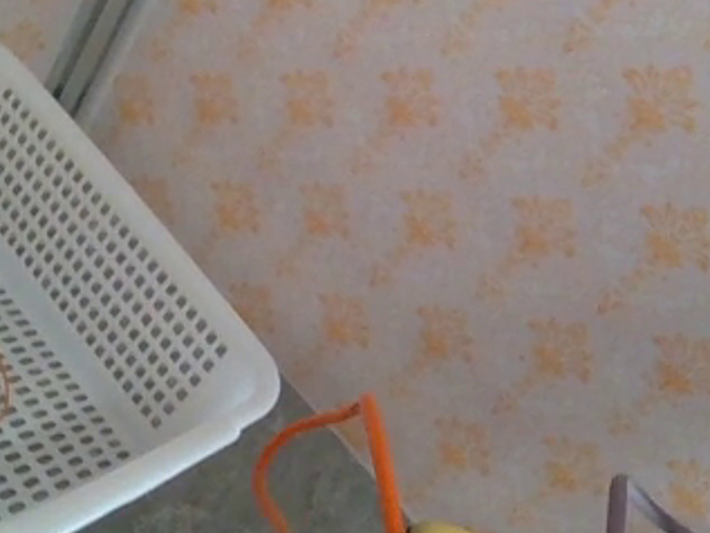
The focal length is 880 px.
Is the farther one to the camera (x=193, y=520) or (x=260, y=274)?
(x=260, y=274)

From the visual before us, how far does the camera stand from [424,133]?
676 millimetres

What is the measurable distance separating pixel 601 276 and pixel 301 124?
274mm

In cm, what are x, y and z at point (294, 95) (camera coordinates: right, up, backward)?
(-4.9, 14.1, -72.6)

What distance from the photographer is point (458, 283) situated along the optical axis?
69.2 centimetres

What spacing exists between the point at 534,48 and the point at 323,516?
1.198 feet

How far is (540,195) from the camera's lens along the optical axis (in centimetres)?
64.0

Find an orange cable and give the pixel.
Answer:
(384, 478)

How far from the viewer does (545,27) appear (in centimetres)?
61.0

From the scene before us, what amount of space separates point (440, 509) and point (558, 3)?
422mm

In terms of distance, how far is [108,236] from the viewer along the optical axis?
1.932 ft

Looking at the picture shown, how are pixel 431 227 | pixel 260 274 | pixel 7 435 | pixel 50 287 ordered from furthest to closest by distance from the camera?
pixel 260 274, pixel 431 227, pixel 50 287, pixel 7 435

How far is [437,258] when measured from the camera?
0.696 m

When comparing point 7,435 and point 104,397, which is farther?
point 104,397

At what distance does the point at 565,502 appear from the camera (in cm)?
69.0

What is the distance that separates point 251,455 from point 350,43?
0.322m

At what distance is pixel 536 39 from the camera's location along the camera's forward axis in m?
0.614

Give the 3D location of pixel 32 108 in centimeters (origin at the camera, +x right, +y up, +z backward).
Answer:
(-21.9, 10.8, -61.0)
